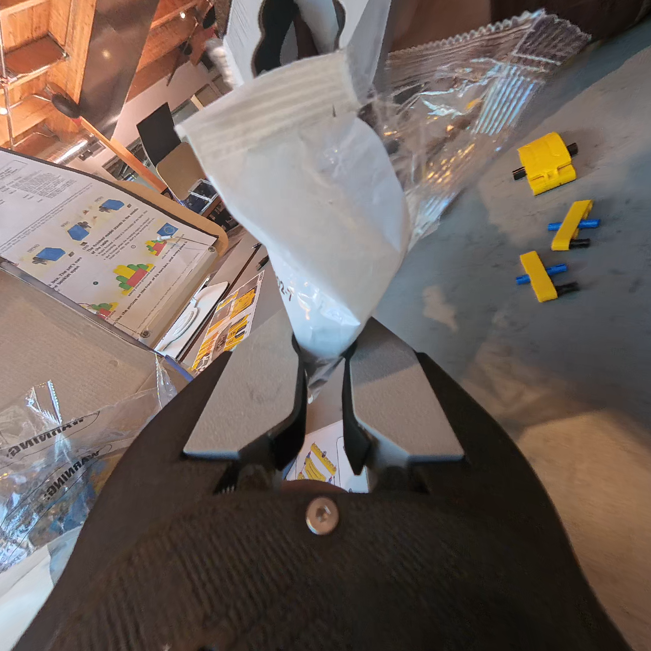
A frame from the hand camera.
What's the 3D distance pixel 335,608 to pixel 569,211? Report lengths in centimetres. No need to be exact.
about 24 centimetres
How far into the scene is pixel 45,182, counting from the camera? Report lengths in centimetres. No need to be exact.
about 48 centimetres
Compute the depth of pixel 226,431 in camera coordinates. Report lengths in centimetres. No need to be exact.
about 7 centimetres
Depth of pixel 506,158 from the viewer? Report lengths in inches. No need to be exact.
about 10 inches
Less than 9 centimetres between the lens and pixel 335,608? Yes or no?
yes
